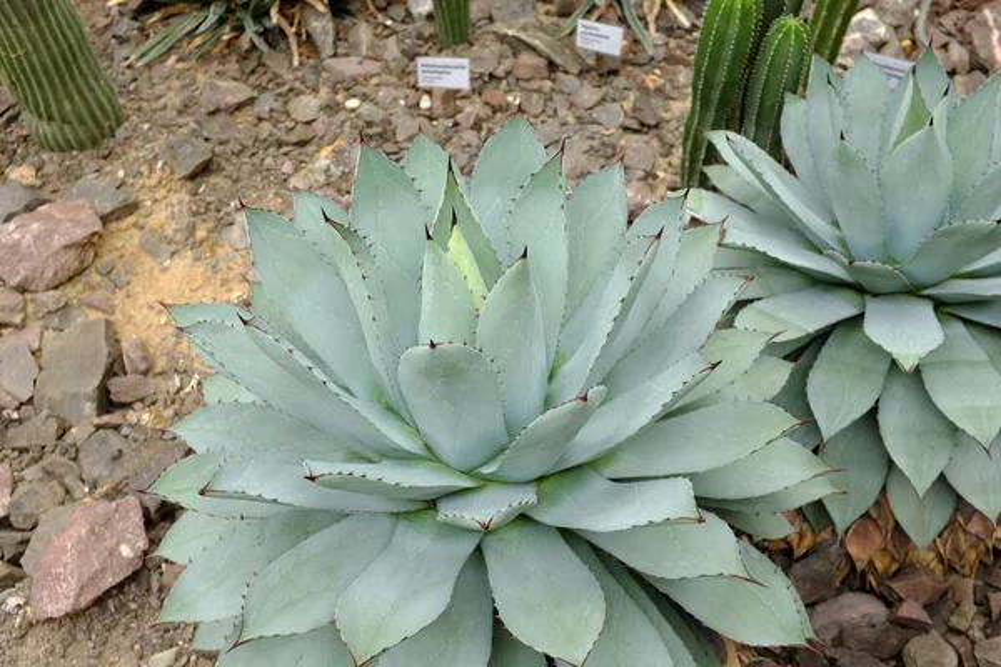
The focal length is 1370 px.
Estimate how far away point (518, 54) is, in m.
1.834
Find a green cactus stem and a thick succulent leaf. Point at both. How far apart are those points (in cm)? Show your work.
Green cactus stem: pixel (776, 80), depth ≈ 143.0 cm
Thick succulent leaf: pixel (544, 244), depth ≈ 101.0 cm
Gap across the image ≈ 32.4 cm
Depth gap = 143.0 − 101.0 = 42.0 cm
Straight-line distance = √(gap across the image² + depth gap²) = √(32.4² + 42.0²) = 53.0 cm
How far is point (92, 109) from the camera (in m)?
1.704
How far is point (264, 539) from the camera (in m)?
0.998
